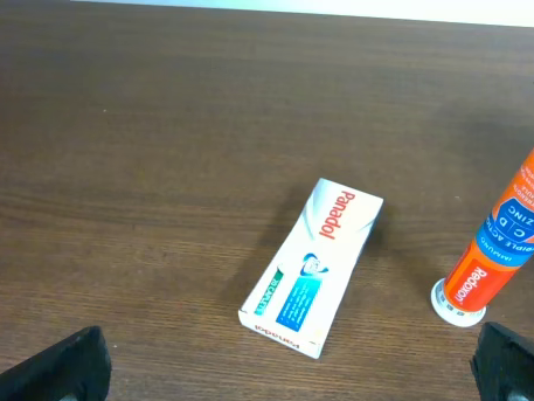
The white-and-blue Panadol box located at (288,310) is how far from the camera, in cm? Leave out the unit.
21.4
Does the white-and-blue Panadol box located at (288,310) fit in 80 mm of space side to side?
yep
